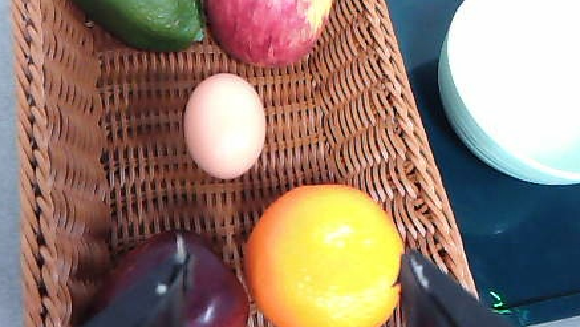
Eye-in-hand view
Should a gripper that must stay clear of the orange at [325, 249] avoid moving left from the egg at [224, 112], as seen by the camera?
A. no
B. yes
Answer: A. no
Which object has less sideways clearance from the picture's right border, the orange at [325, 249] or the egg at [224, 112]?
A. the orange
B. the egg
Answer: A. the orange
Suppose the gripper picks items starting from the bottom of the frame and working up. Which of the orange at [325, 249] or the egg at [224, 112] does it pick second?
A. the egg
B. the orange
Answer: A. the egg
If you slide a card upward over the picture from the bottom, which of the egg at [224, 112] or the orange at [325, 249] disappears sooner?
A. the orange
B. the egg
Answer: A. the orange
